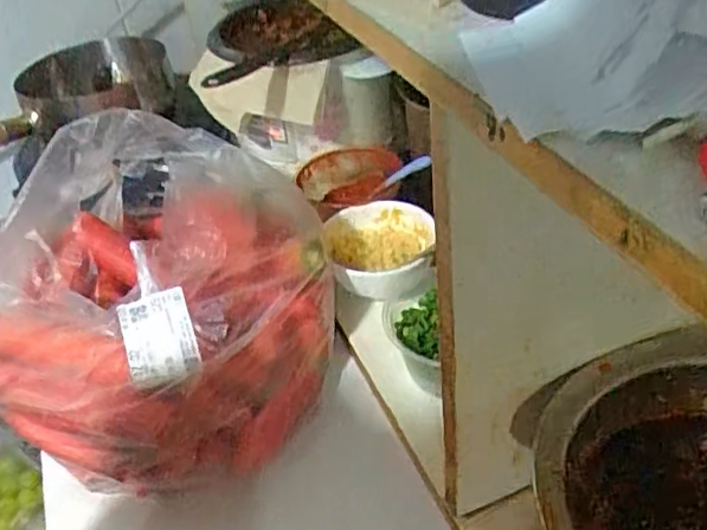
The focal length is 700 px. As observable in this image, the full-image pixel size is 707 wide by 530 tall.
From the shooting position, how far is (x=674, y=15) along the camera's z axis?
21.2cm

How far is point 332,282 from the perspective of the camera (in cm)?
59.6

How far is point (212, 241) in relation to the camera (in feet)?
1.709

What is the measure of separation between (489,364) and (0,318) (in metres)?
0.395

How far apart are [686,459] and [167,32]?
2.328 feet

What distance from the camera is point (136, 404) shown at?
48.0 centimetres

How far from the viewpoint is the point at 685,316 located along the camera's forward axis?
17.27 inches

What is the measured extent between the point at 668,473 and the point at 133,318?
0.366 metres

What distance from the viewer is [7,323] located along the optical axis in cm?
55.4

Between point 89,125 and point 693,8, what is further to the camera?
point 89,125

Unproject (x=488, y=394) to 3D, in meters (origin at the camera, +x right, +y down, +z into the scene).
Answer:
(0.080, 0.077, 0.423)

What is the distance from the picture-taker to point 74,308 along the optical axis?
1.854 ft

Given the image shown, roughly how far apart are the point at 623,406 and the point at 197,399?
0.281m

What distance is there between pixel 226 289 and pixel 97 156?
22.1cm

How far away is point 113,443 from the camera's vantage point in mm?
498

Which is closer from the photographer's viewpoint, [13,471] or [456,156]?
[456,156]

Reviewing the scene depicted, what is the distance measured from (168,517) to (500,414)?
0.280 metres

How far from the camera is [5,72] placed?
85.2 cm

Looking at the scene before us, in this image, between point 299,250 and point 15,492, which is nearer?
point 299,250

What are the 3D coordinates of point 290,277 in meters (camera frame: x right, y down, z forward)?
(-0.049, 0.010, 0.544)

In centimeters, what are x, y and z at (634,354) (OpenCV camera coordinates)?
(17.1, 5.5, 43.5)

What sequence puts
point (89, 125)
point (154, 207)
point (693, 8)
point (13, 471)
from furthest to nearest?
point (13, 471), point (154, 207), point (89, 125), point (693, 8)

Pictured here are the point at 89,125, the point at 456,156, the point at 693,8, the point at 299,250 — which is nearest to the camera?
the point at 693,8
